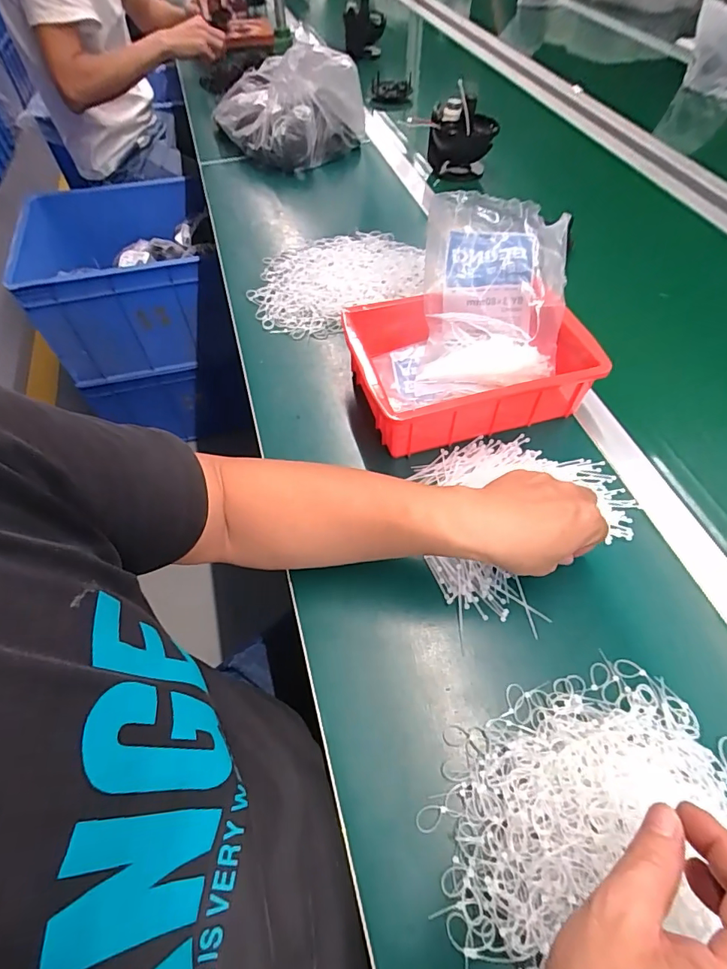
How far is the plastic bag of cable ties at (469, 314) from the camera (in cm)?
52.4
